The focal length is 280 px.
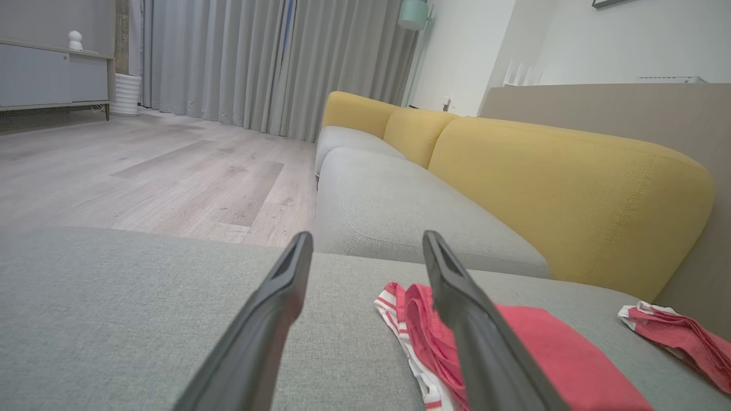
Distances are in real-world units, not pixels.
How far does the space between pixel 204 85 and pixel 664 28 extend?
148.29 inches

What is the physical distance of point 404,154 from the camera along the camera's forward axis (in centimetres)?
189.0

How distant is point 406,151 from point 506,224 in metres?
1.173

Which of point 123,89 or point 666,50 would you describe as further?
point 123,89

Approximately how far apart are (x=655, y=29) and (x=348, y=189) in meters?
1.458

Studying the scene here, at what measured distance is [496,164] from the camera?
1.053m

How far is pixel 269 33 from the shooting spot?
3.038 m

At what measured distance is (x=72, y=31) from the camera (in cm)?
193.1

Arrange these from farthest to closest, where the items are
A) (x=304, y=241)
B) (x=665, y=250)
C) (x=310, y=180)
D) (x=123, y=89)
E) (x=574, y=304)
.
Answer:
(x=123, y=89) > (x=310, y=180) > (x=665, y=250) > (x=574, y=304) > (x=304, y=241)

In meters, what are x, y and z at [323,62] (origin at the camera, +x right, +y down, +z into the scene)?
(-0.483, -1.814, 3.233)

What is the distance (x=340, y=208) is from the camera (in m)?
0.713

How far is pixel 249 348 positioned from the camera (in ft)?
0.199

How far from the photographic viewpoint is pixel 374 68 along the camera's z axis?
334.6 cm

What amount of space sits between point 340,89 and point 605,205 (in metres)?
3.243

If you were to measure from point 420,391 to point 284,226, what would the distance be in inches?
43.94

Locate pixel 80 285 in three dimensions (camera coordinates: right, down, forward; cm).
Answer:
(-25.4, 6.0, 23.7)

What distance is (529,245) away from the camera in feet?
2.436

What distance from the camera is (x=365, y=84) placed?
3398 millimetres

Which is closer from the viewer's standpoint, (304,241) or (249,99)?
(304,241)

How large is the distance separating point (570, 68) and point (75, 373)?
2050mm

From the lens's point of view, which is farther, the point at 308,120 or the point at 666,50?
the point at 308,120

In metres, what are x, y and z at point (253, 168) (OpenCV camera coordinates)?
(-0.772, -0.345, 1.936)

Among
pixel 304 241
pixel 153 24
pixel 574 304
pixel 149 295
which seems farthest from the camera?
pixel 153 24
